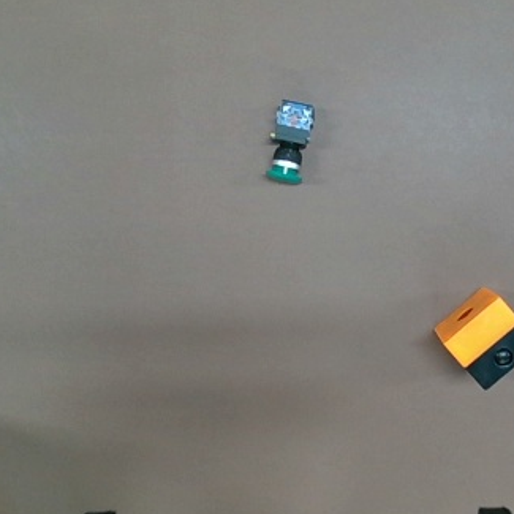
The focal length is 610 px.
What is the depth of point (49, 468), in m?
0.706
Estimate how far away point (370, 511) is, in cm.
70.8
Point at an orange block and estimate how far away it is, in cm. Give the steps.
Position in the image: (484, 317)
Opposite edges: (447, 349), (504, 302)
Apparent size = sqrt((504 - 447)^2 + (349 - 302)^2) = 74 px
True size: about 7.2 cm
Distance from the camera = focal length * true size / apparent size = 610 * 7.2 / 74 = 59.4 cm
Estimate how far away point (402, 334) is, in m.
0.674
